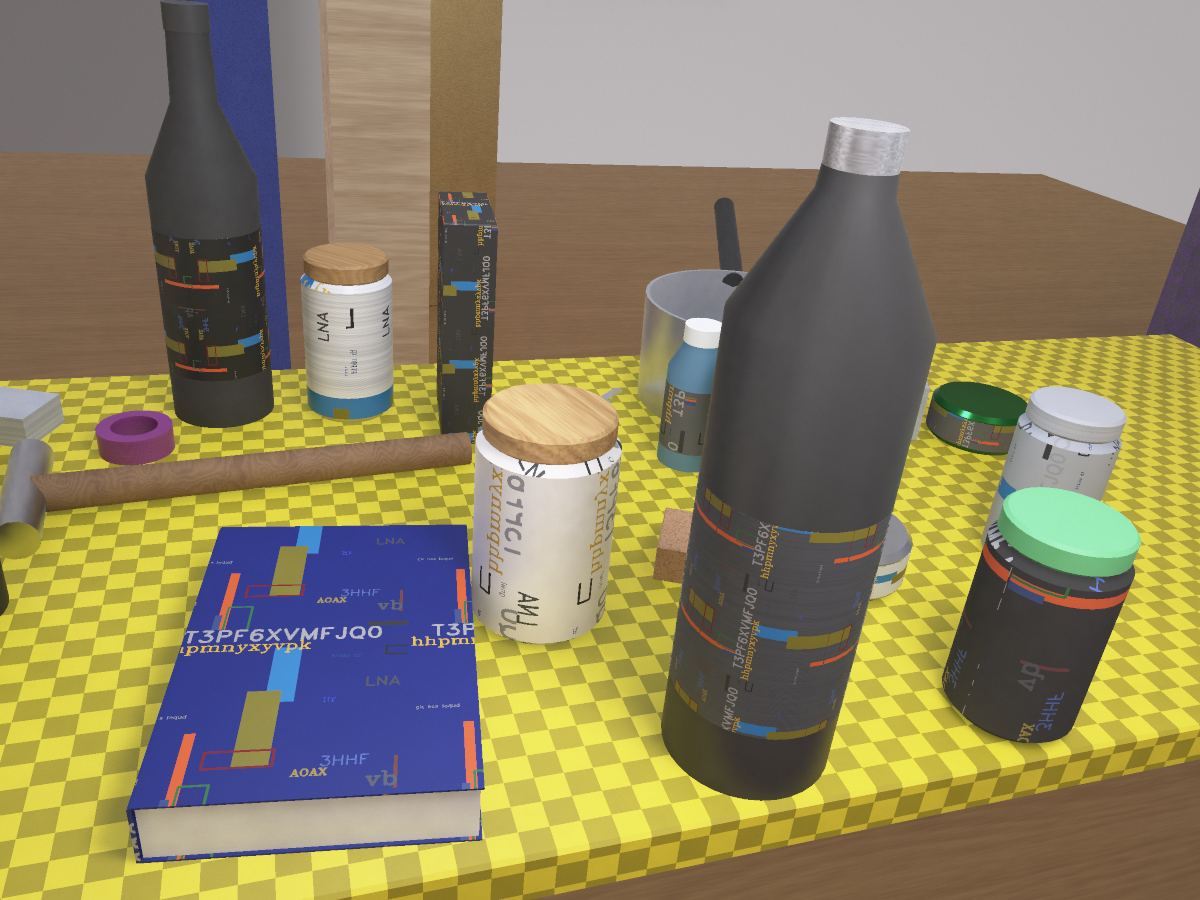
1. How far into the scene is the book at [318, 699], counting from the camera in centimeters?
47.0
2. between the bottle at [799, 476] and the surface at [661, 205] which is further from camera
surface at [661, 205]
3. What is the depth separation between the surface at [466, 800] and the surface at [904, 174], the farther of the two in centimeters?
532.9
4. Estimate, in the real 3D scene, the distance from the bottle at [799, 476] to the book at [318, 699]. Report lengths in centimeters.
25.1
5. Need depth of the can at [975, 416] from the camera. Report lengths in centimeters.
83.1
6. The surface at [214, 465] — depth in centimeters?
67.1
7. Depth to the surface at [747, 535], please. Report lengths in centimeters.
41.9
